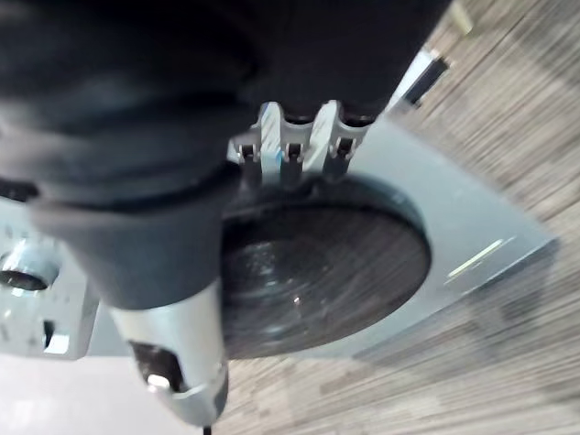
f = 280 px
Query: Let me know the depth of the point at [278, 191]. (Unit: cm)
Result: 20.3 centimetres
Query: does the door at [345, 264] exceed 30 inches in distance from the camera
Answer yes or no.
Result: no
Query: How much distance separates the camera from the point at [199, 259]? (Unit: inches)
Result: 3.1 inches
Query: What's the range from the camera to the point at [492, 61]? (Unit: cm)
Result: 68.7 centimetres
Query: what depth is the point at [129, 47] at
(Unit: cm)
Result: 4.1 centimetres
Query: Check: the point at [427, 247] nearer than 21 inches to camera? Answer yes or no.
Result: yes
